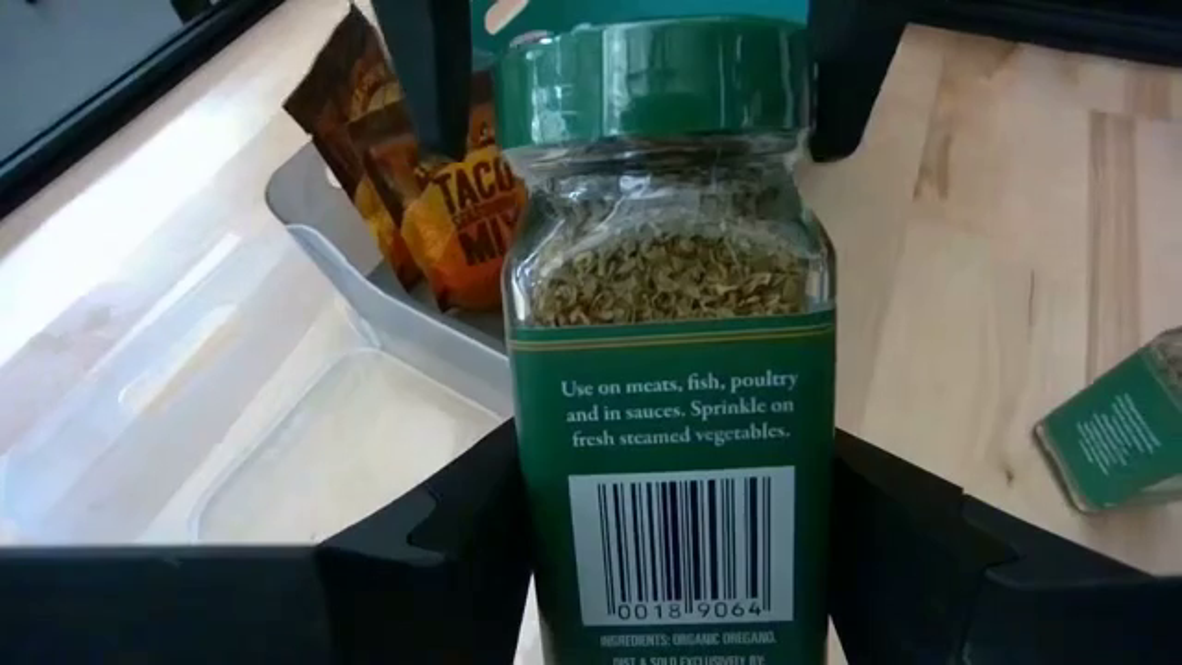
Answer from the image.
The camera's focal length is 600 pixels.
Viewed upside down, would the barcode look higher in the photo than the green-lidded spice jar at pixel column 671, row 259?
yes
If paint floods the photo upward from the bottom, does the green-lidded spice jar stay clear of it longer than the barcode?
yes
